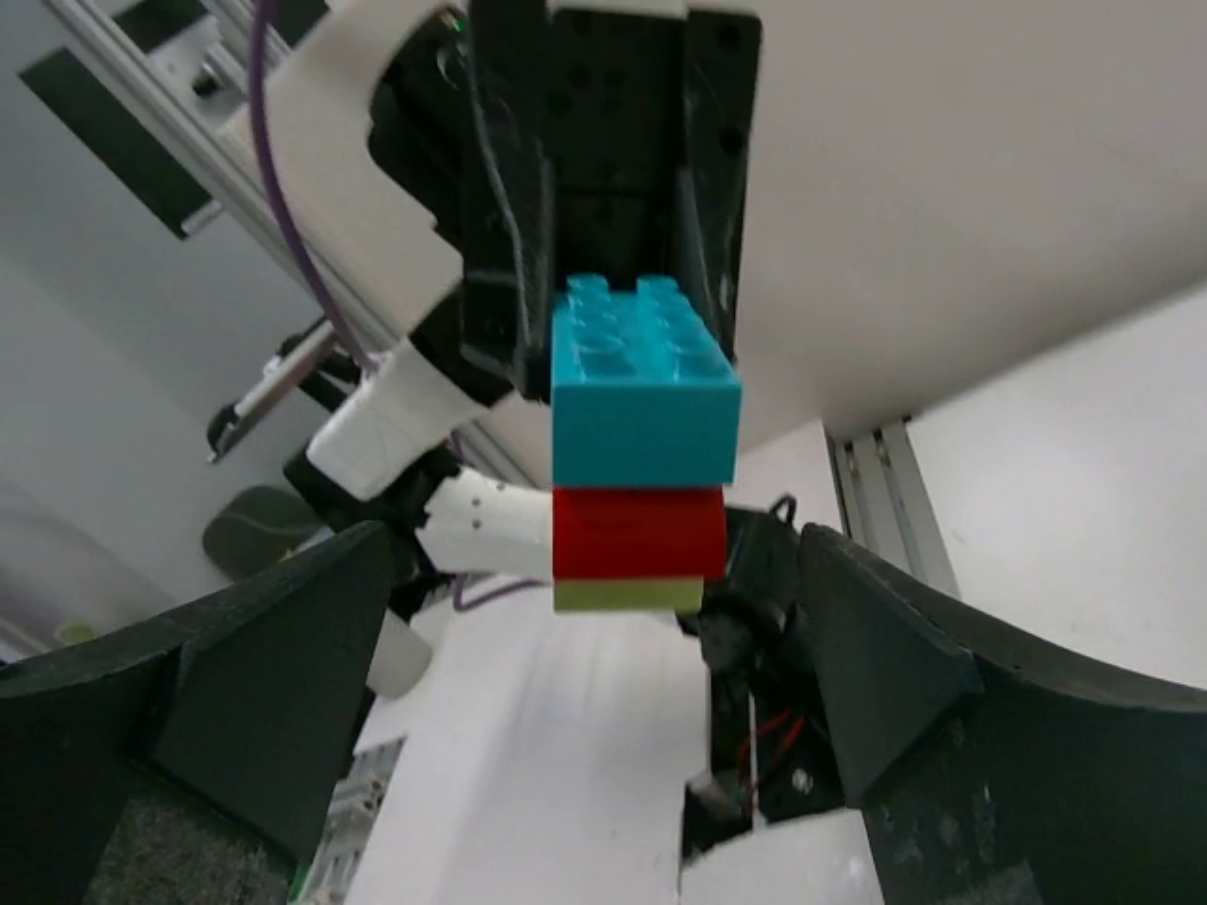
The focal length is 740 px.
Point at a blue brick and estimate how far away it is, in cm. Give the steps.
Pixel: (647, 391)
Edge pixels: (553, 380), (740, 383)
Apparent size = √((740 - 553)² + (383 - 380)²) = 187 px
Physical size ≈ 3.0 cm
Depth = focal length × physical size / apparent size = 740 × 3.0 / 187 = 11.9 cm
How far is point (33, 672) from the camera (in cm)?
7.4
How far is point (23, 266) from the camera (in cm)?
225.1
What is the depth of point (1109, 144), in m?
0.566
